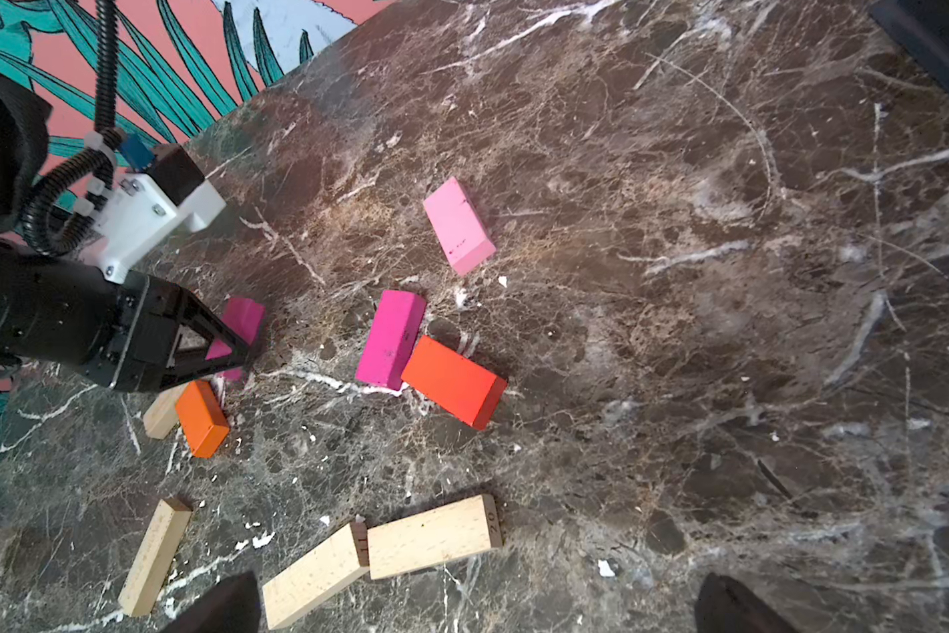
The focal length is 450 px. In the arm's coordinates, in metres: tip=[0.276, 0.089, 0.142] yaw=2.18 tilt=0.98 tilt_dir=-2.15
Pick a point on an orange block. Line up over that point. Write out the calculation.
Orange block: pixel (450, 378)
Going straight down, the gripper lands at: (616, 576)
Gap right in the image ≈ -0.079 m
Gap up in the image ≈ 0.093 m
Image right, in the arm's axes = (cos(yaw), sin(yaw)) = (cos(2.18), sin(2.18)) = (-0.572, 0.820)
Image up, in the arm's axes = (-sin(yaw), cos(yaw)) = (-0.820, -0.572)
Move = gap right · image right + gap up · image up = -0.079 · (-0.572, 0.820) + 0.093 · (-0.820, -0.572) = (-0.031, -0.118) m
Goal = tip + move = (0.276, 0.089) + (-0.031, -0.118) = (0.245, -0.029) m
Distance to move = √((-0.031)² + (-0.118)²) = 0.122 m
Lined up before the move (within 0.02 m)? 0.122 ≥ 0.02, so no
